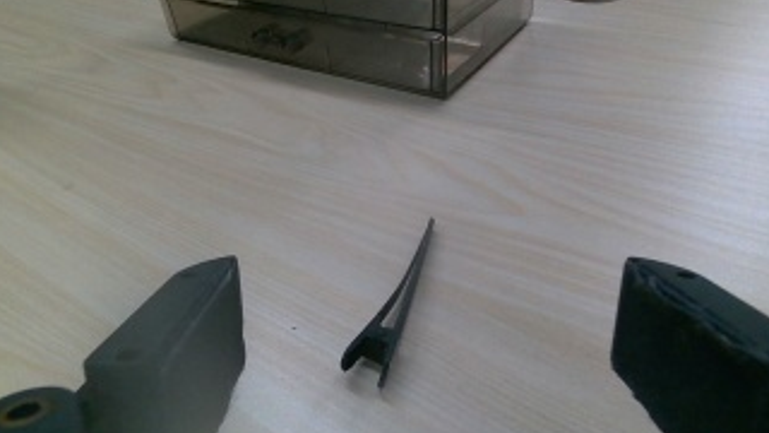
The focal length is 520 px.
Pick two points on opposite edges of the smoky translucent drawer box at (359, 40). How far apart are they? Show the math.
Physical size: about 20.5 cm
Edge pixels: (214, 47), (512, 33)
Size in the image = sqrt((512 - 214)^2 + (47 - 33)^2) = 298 px
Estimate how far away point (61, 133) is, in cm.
30.4
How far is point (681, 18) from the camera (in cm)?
35.0
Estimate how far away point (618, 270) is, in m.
0.195
